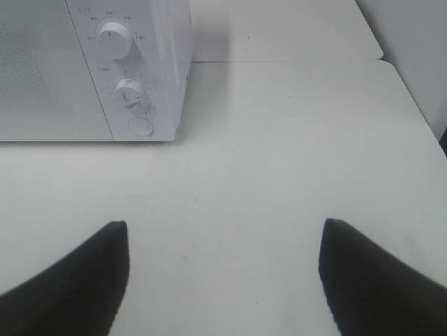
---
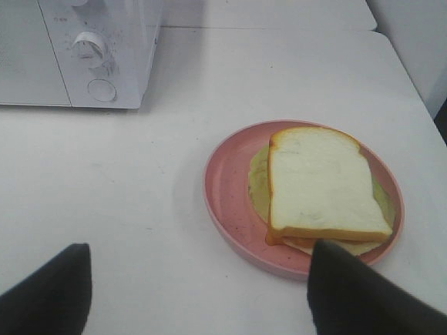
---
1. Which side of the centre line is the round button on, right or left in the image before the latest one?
left
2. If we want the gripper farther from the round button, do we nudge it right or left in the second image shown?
right
